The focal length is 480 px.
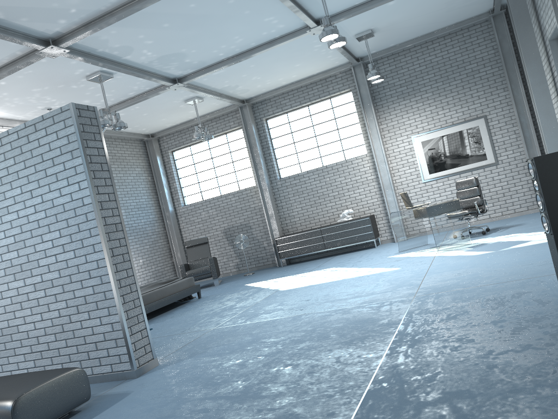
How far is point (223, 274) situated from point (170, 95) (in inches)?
186

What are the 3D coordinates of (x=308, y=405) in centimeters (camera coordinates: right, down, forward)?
(17, 109, 270)

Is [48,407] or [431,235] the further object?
[431,235]

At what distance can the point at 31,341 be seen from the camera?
4.69 m

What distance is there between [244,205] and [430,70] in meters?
5.20

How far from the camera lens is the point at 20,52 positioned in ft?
20.8

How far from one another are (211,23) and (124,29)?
122cm

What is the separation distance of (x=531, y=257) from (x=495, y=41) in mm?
5902

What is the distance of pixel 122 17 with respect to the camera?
19.2 ft

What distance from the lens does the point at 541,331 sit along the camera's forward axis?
2948 mm

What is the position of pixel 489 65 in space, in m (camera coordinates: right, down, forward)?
(4.18, -2.86, 9.58)

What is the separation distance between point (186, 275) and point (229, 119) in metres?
3.98

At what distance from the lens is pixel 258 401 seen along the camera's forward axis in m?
2.96

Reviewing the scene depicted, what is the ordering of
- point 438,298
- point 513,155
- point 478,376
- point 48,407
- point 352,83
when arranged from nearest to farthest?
point 478,376
point 48,407
point 438,298
point 513,155
point 352,83

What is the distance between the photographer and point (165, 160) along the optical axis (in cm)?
1265

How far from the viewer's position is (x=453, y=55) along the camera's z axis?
9.82m

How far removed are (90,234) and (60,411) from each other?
1500 mm

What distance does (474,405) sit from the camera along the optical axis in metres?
2.23

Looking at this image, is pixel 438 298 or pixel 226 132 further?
pixel 226 132

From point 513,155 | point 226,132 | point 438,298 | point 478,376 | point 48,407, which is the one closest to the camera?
point 478,376

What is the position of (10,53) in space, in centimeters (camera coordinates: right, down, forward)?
(-350, -204, 631)

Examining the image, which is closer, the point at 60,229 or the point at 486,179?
the point at 60,229

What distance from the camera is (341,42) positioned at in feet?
21.4
